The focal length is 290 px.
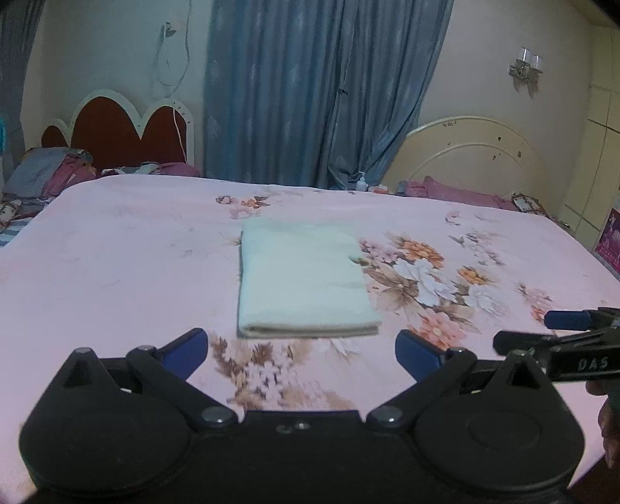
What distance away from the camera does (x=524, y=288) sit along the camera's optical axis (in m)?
0.522

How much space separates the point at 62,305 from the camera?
35.8 cm

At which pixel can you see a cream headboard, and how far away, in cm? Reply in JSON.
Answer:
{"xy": [477, 155], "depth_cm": 177.2}

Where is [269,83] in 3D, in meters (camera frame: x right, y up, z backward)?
(-0.213, 1.084, -1.481)

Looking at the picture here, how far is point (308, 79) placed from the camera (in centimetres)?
147.9

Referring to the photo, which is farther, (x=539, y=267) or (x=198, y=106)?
(x=198, y=106)

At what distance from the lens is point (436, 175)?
1.871m

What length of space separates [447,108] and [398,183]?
0.670 metres

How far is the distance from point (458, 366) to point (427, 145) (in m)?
2.044

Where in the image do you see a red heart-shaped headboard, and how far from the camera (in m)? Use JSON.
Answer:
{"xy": [116, 136], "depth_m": 1.534}

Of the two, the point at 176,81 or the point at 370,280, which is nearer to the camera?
the point at 370,280

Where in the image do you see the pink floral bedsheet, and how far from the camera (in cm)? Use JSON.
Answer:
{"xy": [116, 264], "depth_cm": 46.1}

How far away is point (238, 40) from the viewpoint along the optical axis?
1303 millimetres

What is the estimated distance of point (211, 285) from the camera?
450 mm

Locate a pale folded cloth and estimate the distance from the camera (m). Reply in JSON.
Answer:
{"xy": [302, 279], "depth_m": 0.465}

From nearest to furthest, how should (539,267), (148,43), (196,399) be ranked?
(196,399) → (539,267) → (148,43)

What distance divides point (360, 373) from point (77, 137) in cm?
232.8

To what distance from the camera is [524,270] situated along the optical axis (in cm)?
58.5

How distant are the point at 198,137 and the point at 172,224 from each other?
54.21 inches

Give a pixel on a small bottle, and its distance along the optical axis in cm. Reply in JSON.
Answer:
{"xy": [361, 182], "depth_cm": 174.3}

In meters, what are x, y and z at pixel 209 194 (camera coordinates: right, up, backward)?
(-0.241, 0.174, -0.685)

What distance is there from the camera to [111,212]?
1.929 ft
